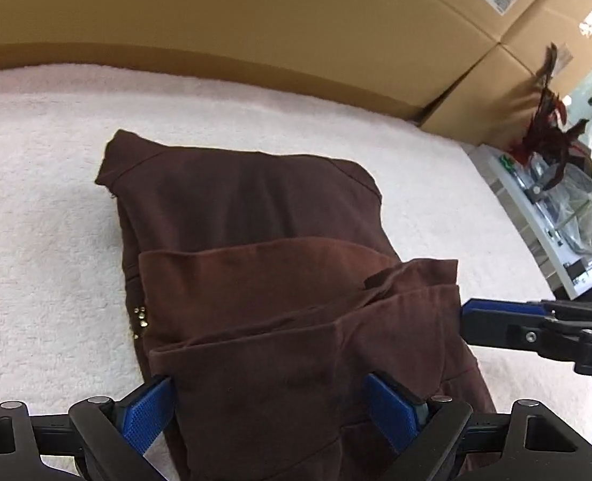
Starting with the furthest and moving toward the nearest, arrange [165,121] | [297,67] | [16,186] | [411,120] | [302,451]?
1. [411,120]
2. [297,67]
3. [165,121]
4. [16,186]
5. [302,451]

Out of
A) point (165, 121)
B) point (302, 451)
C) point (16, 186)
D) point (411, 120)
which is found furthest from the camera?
point (411, 120)

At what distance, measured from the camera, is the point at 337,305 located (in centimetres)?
18.8

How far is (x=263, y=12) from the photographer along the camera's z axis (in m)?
0.292

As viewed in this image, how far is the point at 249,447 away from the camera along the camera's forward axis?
0.141m

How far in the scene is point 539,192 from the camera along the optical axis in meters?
0.588

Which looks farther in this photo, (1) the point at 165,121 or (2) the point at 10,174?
(1) the point at 165,121

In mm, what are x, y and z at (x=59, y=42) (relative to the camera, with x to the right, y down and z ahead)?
(-175, -157, 236)

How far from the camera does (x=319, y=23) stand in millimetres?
322

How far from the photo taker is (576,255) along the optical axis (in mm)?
571

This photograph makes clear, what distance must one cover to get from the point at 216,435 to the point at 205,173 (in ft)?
0.426

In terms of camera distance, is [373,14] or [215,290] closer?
[215,290]

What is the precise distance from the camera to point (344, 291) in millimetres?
202

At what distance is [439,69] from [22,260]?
45.5cm

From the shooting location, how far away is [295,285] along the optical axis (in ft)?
0.635

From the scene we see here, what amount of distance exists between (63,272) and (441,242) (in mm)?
324

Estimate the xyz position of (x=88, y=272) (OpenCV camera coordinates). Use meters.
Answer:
(-0.108, 0.015, 0.188)

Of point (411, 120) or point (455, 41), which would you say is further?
point (411, 120)

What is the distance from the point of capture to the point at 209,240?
7.37 inches

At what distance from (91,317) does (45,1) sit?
0.733ft

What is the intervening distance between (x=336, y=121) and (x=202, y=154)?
226 millimetres

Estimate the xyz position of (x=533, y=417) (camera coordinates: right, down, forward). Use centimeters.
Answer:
(6.0, 4.2, 7.9)

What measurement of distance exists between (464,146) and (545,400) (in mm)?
408
